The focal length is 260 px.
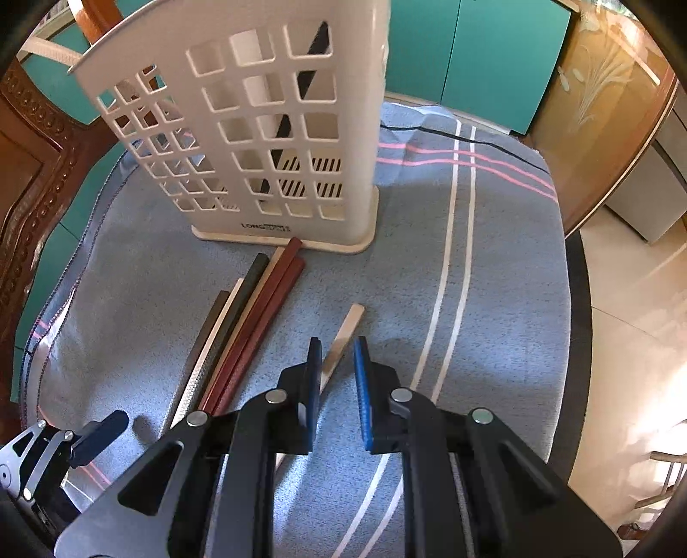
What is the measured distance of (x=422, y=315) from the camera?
0.152m

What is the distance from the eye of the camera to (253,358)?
14.8 cm

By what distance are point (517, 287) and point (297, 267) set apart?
148 millimetres

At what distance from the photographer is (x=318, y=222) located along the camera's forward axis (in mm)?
157

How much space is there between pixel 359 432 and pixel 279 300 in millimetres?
91

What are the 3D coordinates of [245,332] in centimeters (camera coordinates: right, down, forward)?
(-5.6, 3.3, 14.9)

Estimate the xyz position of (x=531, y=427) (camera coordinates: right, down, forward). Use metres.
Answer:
(0.118, 0.092, 0.110)

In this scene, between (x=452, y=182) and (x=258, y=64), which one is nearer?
(x=258, y=64)

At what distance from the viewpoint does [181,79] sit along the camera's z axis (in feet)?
0.243

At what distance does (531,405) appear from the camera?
11.6cm

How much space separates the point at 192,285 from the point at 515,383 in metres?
0.226

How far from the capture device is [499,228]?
0.545 feet

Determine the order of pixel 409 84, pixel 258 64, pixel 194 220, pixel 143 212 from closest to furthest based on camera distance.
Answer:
pixel 258 64 < pixel 194 220 < pixel 143 212 < pixel 409 84

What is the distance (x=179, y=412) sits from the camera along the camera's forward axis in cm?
12.9

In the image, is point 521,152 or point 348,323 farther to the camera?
point 521,152

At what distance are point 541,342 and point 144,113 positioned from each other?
273 millimetres

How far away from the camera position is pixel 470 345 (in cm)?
14.0

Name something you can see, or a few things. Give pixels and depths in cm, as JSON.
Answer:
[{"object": "cloth", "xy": [493, 301], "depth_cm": 14.8}, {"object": "holder", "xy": [275, 142], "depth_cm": 10.6}, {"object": "chopsticks", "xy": [253, 326], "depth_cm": 15.1}]
